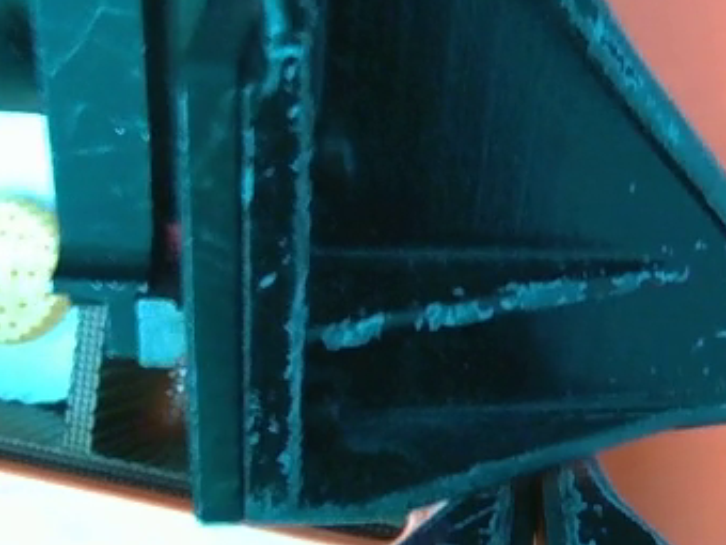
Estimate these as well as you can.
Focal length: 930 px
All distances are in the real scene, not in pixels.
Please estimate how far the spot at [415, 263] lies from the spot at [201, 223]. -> around 24 millimetres
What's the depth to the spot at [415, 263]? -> around 97 millimetres
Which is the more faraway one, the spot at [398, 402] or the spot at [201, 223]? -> the spot at [398, 402]
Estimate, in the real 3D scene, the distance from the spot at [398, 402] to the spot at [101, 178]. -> around 39 millimetres
